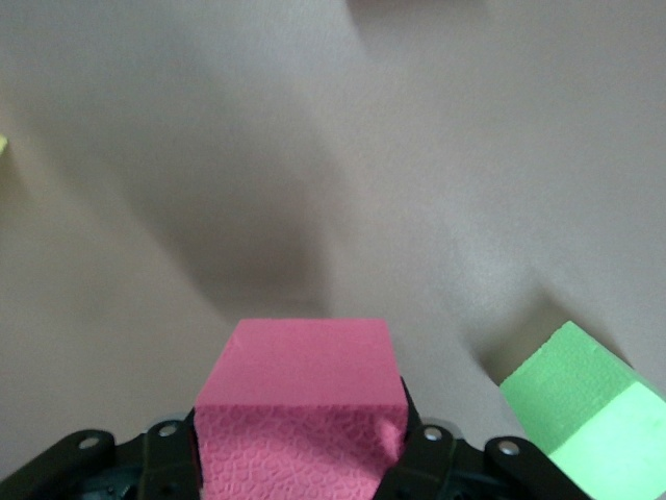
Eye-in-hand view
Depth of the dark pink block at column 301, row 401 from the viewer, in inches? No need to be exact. ~4 in.
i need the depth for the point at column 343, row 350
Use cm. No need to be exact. ~14 cm.
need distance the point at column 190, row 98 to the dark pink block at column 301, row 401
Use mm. ~168 mm.
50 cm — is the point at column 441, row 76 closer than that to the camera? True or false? True.
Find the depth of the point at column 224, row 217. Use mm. ~225 mm.
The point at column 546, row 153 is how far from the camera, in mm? ~211 mm.
